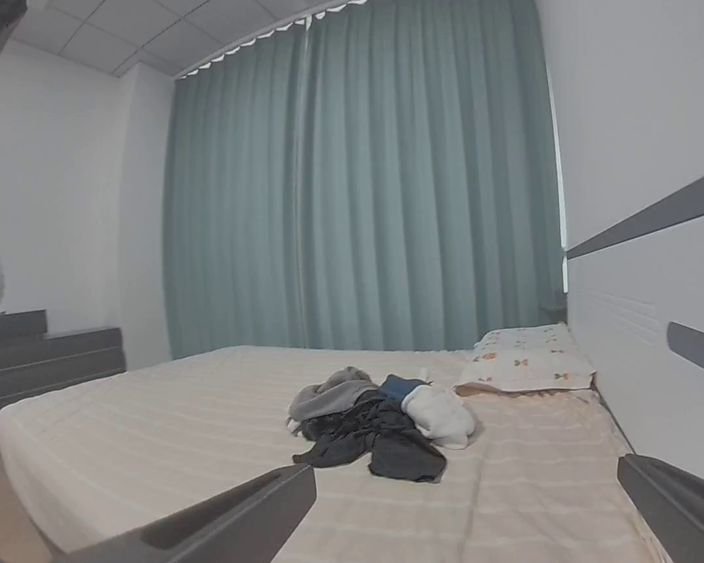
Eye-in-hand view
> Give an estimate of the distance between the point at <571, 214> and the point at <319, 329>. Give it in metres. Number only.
1.73
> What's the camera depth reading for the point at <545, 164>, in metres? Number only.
1.63
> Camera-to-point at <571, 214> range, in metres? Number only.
1.23
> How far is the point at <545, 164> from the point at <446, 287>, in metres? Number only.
0.93
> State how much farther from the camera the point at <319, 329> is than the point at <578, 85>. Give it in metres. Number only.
1.56
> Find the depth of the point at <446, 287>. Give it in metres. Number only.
1.92
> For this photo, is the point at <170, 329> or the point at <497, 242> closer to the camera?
point at <497, 242>
